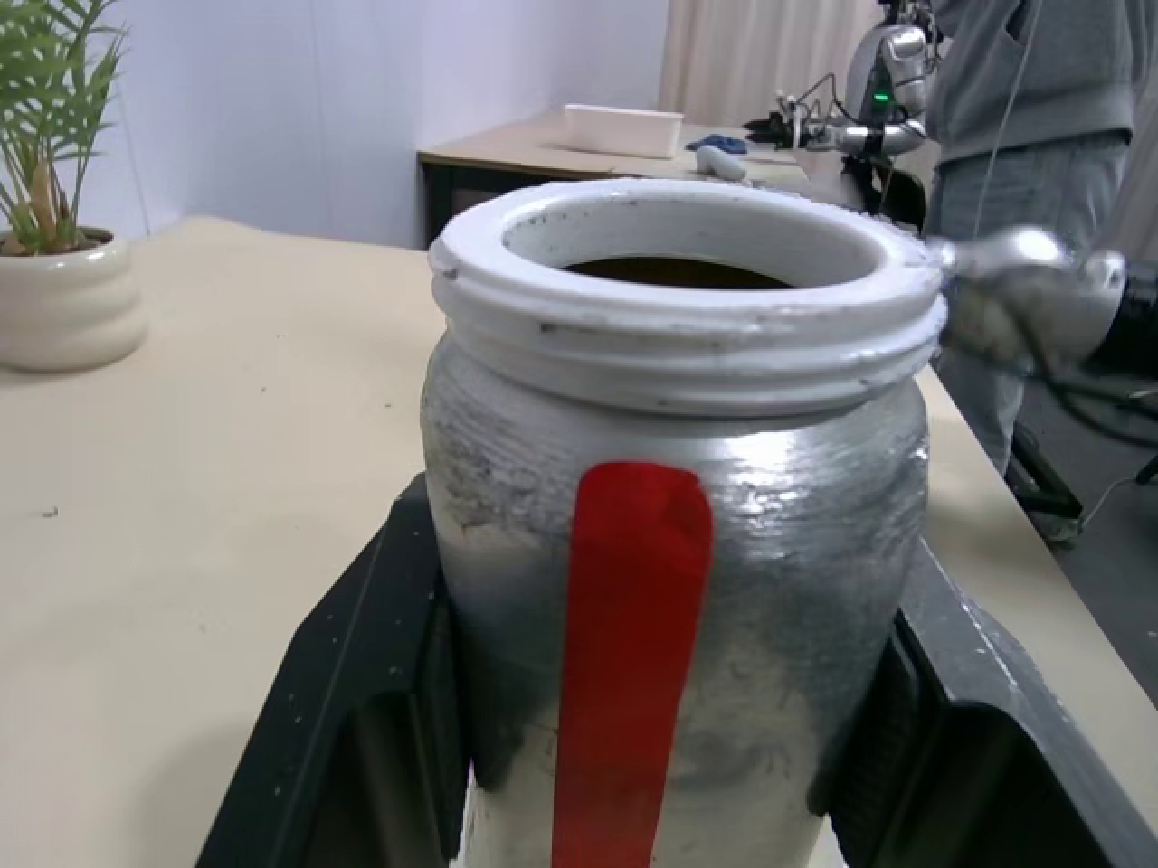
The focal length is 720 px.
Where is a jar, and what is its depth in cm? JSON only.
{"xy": [753, 595], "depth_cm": 5.6}
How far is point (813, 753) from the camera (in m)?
0.064
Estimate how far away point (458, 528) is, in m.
0.061
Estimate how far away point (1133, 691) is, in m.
0.307
